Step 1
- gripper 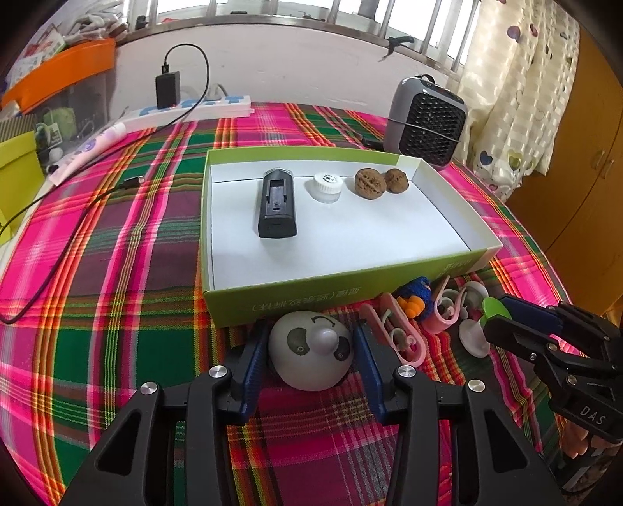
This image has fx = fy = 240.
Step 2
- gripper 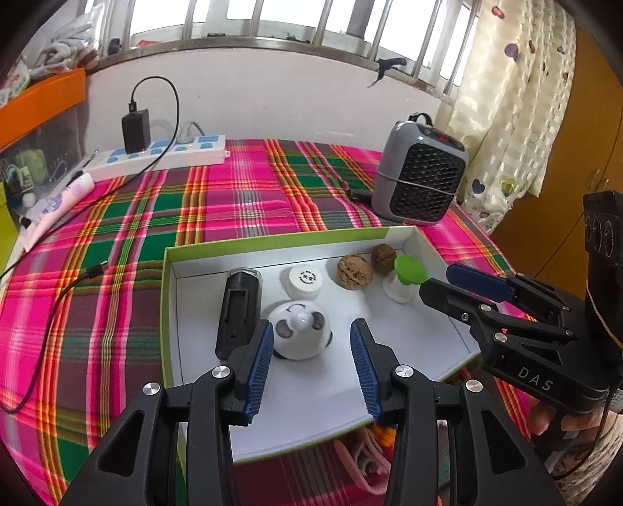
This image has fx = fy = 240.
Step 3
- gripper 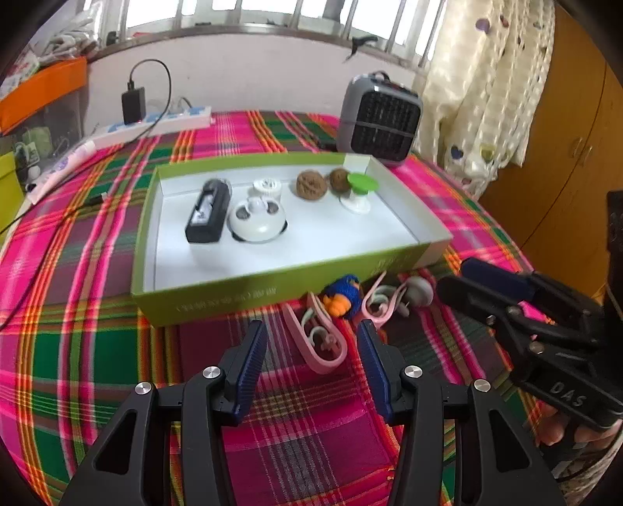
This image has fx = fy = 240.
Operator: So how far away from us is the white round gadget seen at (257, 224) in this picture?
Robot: 17.7 cm
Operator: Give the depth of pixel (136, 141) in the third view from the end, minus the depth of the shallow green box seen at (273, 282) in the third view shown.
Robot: 12.2 cm
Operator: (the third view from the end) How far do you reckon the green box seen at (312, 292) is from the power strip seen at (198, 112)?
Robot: 37.5 cm
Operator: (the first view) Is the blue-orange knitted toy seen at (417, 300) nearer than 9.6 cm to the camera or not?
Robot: no
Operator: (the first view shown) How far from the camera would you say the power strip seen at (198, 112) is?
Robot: 30.7 cm
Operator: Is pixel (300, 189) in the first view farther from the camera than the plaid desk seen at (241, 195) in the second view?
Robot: no
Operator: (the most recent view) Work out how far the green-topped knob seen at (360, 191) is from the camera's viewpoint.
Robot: 22.4 cm
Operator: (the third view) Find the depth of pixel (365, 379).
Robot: 13.0 cm
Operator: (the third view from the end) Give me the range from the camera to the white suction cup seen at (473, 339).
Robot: 12.9 cm
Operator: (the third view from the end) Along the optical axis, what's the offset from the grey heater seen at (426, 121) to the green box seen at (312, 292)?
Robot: -13.1 cm
